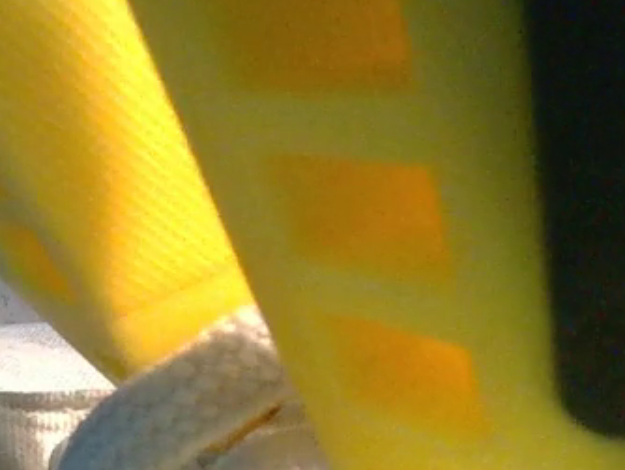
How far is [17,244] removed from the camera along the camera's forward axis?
0.224 feet

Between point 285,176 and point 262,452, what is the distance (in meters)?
0.04

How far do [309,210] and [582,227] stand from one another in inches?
0.54

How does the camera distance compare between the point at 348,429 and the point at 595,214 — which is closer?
the point at 595,214

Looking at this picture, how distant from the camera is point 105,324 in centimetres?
6.9

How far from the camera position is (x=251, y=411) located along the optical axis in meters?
0.07

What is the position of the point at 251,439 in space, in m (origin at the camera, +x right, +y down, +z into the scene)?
(-0.006, 0.022, 0.077)

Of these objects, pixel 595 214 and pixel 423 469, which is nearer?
pixel 595 214

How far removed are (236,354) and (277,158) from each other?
0.112 feet

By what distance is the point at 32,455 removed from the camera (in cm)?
9.3

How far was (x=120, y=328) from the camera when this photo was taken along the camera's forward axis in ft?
0.23

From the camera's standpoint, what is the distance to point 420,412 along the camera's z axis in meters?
0.05

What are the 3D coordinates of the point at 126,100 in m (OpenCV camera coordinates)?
(-0.017, -0.012, 0.064)

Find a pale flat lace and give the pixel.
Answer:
(148, 418)

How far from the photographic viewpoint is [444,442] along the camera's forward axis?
0.05 meters

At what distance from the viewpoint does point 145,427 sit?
66 mm
